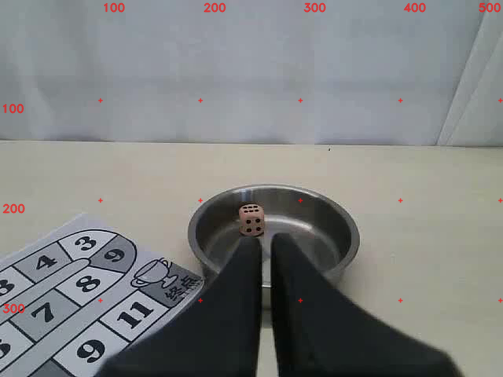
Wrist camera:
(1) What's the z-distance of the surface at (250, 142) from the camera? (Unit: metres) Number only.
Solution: 0.714
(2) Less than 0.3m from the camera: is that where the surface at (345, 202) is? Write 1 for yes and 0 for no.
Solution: 0
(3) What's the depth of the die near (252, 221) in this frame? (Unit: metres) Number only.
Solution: 0.452
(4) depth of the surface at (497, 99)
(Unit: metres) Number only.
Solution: 0.662
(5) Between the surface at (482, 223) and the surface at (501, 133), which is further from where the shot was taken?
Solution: surface at (501, 133)
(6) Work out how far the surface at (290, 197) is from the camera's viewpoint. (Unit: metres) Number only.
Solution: 0.483
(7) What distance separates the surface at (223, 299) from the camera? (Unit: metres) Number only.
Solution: 0.078
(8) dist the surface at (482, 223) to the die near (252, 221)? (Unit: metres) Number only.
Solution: 0.298
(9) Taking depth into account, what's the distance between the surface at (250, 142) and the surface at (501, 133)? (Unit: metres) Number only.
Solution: 0.445
